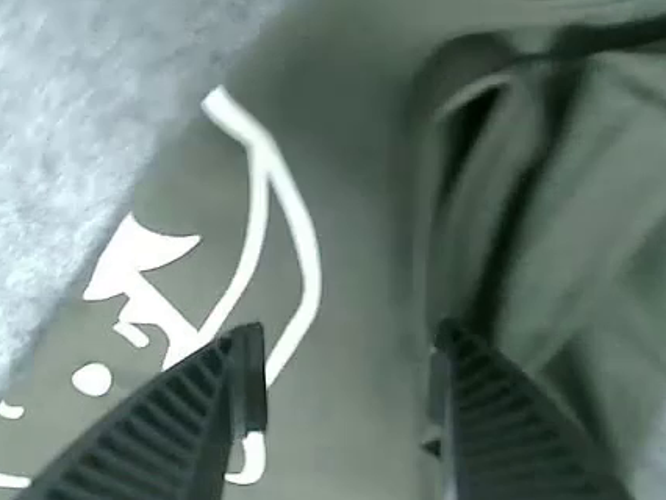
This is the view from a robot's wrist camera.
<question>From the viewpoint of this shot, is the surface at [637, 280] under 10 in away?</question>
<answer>Yes</answer>
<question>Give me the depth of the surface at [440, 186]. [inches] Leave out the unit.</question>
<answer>6.5</answer>
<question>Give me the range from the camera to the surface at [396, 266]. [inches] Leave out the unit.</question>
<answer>7.3</answer>
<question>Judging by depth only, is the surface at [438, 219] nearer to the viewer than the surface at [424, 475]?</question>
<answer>Yes</answer>
